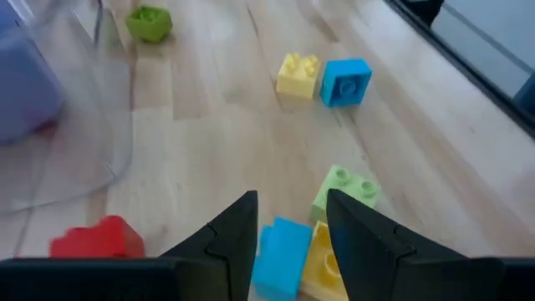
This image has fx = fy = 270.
To center the blue block at pixel [280, 257] on the tool axis, the gripper moves 0.5 cm left and 3.1 cm down.
Seen from the hand camera, aiming at the yellow block at pixel [322, 267] calls for a shift down.
For the fingers to line up with the yellow block at pixel [322, 267], the hand should shift 1.5 cm right.
